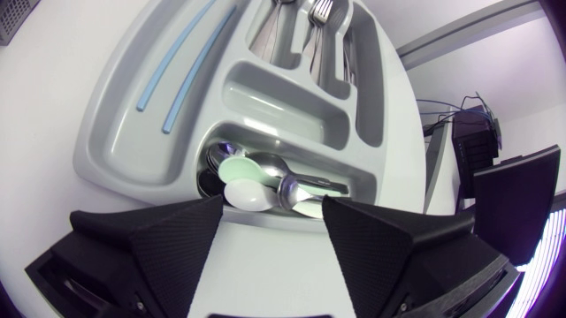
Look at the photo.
Which one is more in the foreground, the spot at pixel (214, 48) or the spot at pixel (212, 125)? Format: JSON Answer: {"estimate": "spot at pixel (212, 125)"}
Which one is more in the foreground, the spoons at (257, 177) or the spot at pixel (365, 94)? Format: JSON Answer: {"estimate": "spoons at (257, 177)"}
Which one is more in the foreground, the spot at pixel (338, 175) or the spot at pixel (163, 18)? Format: JSON Answer: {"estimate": "spot at pixel (163, 18)"}
